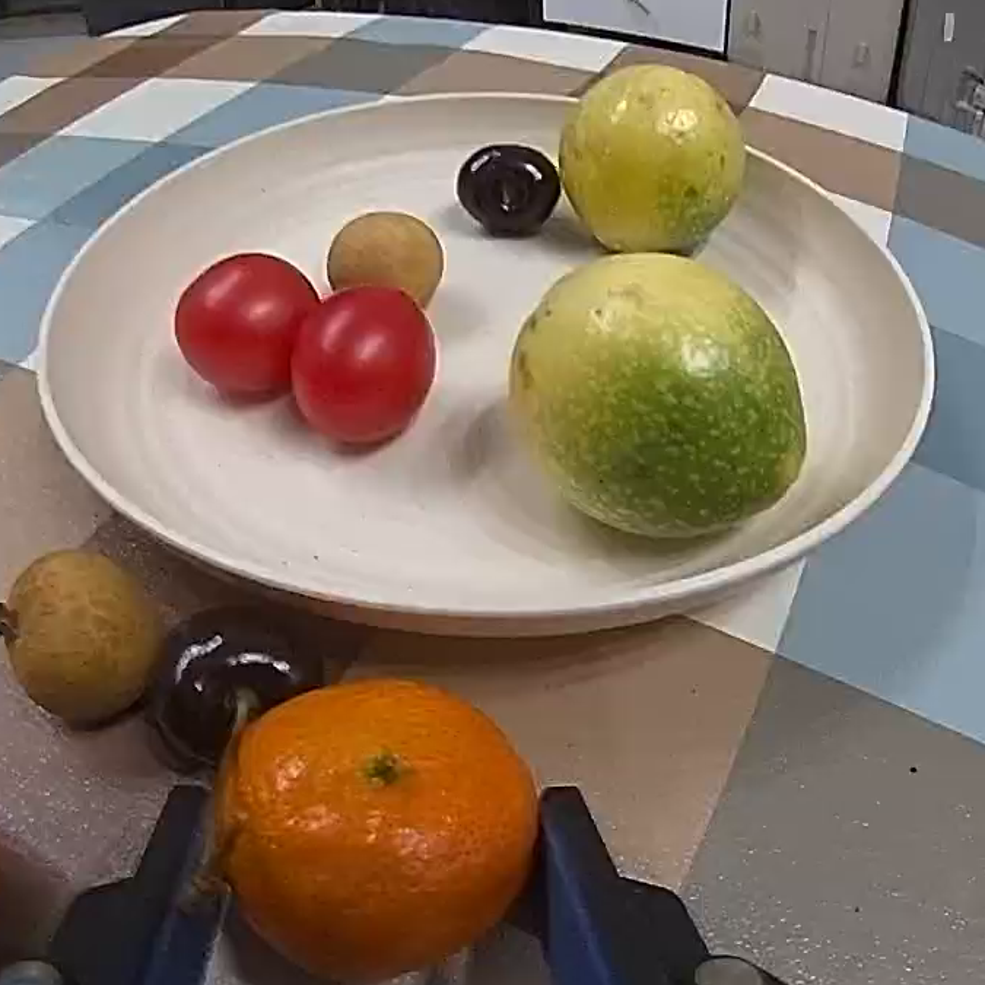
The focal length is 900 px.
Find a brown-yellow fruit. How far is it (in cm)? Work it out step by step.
Position in the image: (384, 248)
Edge pixels: (332, 245), (443, 265)
Apparent span = sqrt((443 - 332)^2 + (265 - 245)^2) = 113 px
True span ≈ 2.9 cm
Distance = focal length * true span / apparent span = 900 * 2.9 / 113 = 23.1 cm
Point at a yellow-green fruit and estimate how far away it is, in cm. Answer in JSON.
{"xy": [651, 143], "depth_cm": 20.9}
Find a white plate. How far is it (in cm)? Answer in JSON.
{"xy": [441, 531], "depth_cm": 19.1}
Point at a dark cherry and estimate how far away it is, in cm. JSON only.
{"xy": [505, 183], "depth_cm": 24.4}
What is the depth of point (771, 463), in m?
0.151
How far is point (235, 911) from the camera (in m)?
0.146
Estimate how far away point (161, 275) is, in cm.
24.5
